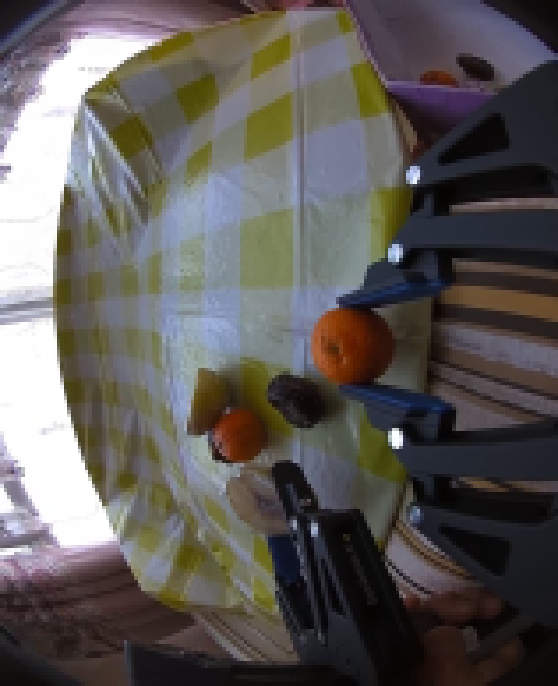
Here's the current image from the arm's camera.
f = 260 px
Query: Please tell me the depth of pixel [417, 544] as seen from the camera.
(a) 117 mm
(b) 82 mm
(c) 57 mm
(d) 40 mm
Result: a
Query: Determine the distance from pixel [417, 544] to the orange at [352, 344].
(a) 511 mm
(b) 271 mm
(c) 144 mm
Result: c
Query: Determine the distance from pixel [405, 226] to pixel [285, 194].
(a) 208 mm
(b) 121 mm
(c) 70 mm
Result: b
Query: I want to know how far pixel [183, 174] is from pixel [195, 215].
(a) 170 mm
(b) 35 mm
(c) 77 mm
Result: c
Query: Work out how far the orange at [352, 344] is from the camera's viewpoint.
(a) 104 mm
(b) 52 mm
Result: a
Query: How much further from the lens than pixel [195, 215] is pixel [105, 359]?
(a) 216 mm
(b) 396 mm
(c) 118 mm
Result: a
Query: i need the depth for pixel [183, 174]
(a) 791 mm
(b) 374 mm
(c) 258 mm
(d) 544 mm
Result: c
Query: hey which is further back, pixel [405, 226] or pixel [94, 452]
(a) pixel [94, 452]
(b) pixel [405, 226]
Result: a
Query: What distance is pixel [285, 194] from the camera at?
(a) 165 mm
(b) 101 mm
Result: a
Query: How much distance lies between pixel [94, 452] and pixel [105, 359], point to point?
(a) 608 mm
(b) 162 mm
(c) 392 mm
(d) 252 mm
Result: d
